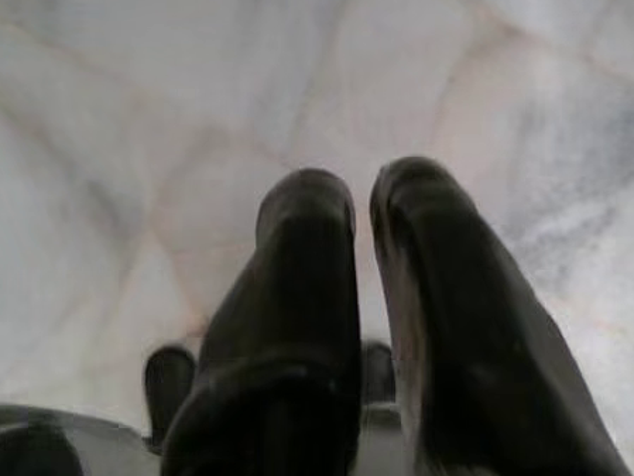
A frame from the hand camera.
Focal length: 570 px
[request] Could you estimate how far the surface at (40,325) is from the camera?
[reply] 67.6cm
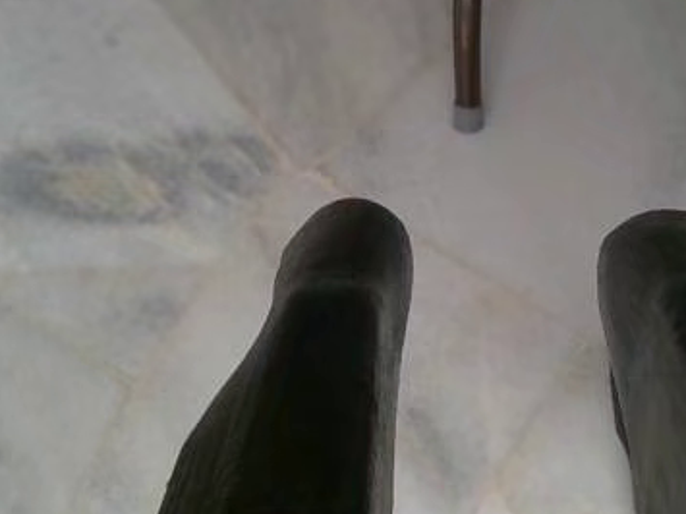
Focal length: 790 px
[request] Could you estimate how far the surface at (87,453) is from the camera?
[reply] 73.5cm
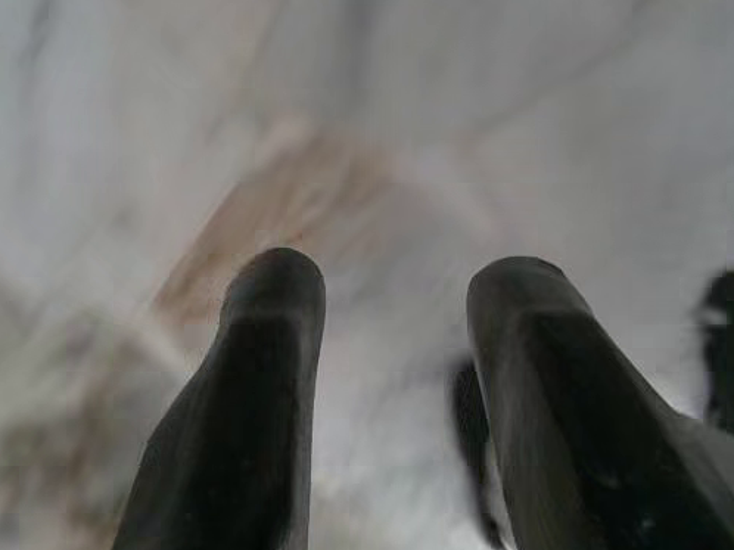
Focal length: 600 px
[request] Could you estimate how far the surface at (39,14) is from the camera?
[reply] 73.1cm
